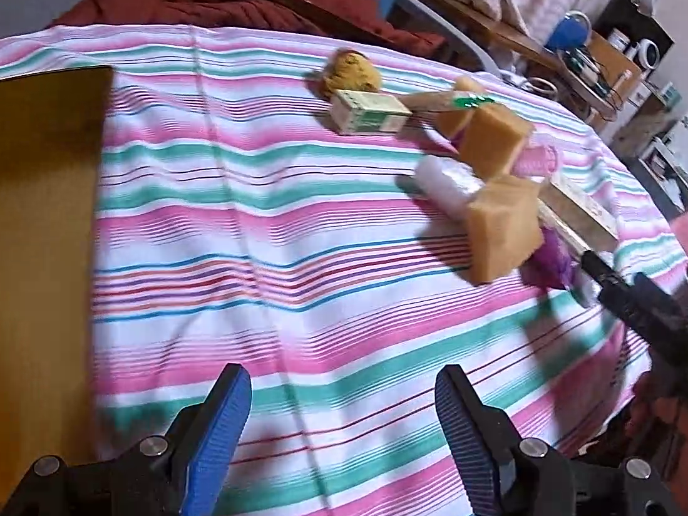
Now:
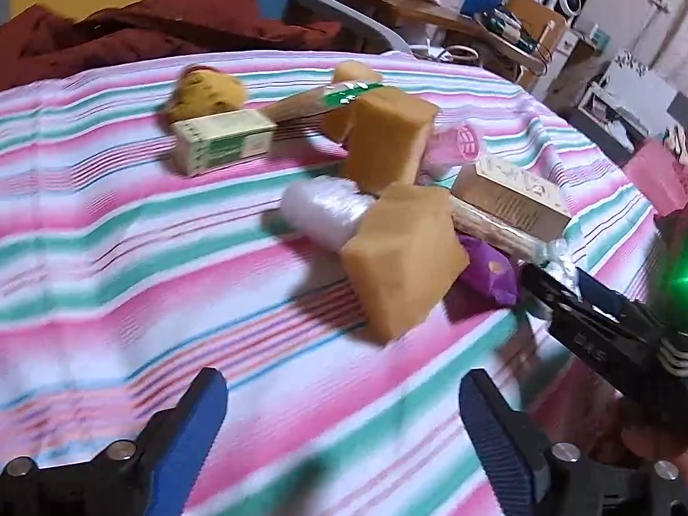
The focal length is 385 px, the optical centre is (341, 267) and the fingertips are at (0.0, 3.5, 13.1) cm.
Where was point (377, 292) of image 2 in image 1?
[487, 242]
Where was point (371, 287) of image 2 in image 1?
[484, 237]
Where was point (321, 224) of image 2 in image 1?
[446, 190]
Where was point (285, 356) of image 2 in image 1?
[414, 273]
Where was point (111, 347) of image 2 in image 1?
[278, 240]
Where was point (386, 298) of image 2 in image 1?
[492, 248]
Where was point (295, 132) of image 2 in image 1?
[415, 122]
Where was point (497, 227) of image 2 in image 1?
[562, 228]
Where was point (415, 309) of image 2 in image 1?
[510, 262]
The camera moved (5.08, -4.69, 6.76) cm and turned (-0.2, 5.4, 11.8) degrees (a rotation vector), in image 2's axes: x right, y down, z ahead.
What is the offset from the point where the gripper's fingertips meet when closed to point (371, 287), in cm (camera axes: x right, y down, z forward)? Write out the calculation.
In image 1: (484, 237)
Lens distortion: small
With the camera's turn undone = (484, 237) rotated by (0.2, -5.4, -11.8) degrees = (435, 212)
Disparity in y = 212 - 287 = -75 px
Pixels from centre = 212 - 267 = -55 px
Depth = (focal length * move down - pixels from centre * move ahead) / disparity = (385 * (-4.69) - (-55) * 6.76) / (-75) = (-1805.65 - (-371.8)) / (-75) = -1433.85 / (-75) = 19.1 cm
Right of the camera = (x - centre x) * depth / focal length = (371 - 341) * 19.1 / 385 = 1.5 cm
Down from the camera = (y - centre y) * depth / focal length = (287 - 267) * 19.1 / 385 = 1.0 cm
From the fingertips = (right, down, depth) - fingertips = (1.5, 1.0, 19.1) - (0.0, 3.5, 13.1) = (1.5, -2.5, 6.0) cm
If I closed now, would that point be between the fingertips? no
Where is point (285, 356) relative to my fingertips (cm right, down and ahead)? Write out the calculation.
In image 1: (414, 273)
Lens distortion: small
With the camera's turn undone = (414, 273) rotated by (0.2, -5.4, -11.8) degrees = (377, 260)
Disparity in y = 260 - 356 = -96 px
Pixels from centre = 260 - 267 = -7 px
Depth = (focal length * move down - pixels from centre * move ahead) / disparity = (385 * (-4.69) - (-7) * 6.76) / (-96) = (-1805.65 - (-47.32)) / (-96) = -1758.33 / (-96) = 18.3 cm
Right of the camera ≈ -2.8 cm
Down from the camera ≈ 4.3 cm
From the fingertips = (right, down, depth) - fingertips = (-2.8, 4.3, 18.3) - (0.0, 3.5, 13.1) = (-2.8, 0.8, 5.2) cm
If I closed now, would that point be between the fingertips? no
